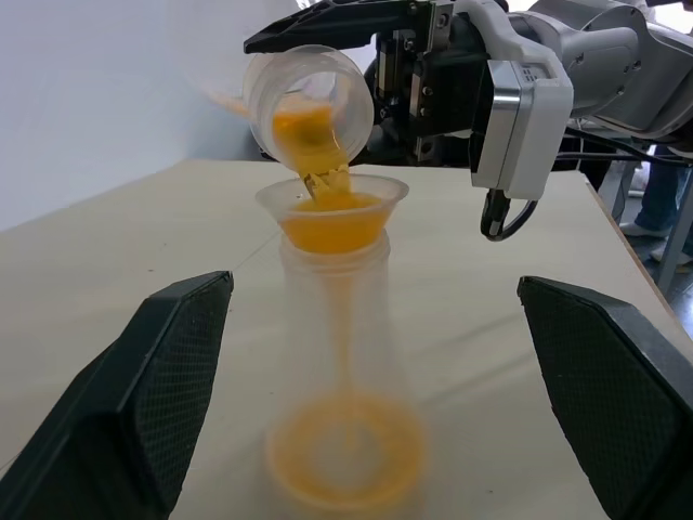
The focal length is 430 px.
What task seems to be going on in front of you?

Pouring orange liquid through a funnel

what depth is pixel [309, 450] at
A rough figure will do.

23 cm

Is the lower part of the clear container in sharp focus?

No, it looks blurry

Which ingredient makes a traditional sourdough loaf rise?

A fermented sourdough starter

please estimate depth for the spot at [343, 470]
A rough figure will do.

22 cm

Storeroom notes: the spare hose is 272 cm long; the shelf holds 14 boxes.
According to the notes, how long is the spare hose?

The notes say the spare hose is 272 cm long.

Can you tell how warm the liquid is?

No, I can't tell its temperature by looking

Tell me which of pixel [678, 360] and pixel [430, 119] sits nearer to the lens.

Pixel [678, 360]

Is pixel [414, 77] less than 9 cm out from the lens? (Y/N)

N

